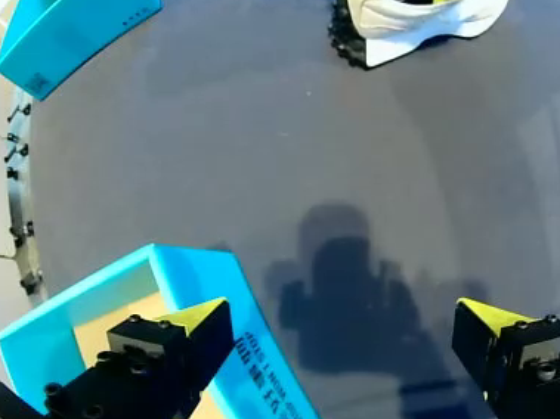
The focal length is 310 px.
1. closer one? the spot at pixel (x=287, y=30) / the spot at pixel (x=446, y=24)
The spot at pixel (x=446, y=24).
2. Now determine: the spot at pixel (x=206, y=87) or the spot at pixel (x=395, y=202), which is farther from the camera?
The spot at pixel (x=206, y=87).
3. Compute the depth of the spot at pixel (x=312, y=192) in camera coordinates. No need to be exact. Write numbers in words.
Thirty-two centimetres.
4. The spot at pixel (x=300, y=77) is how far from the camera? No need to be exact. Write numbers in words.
Thirty-four centimetres.
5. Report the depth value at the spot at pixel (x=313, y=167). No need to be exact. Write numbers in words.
Thirty-two centimetres.
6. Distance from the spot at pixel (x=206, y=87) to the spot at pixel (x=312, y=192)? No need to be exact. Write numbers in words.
Nineteen centimetres.
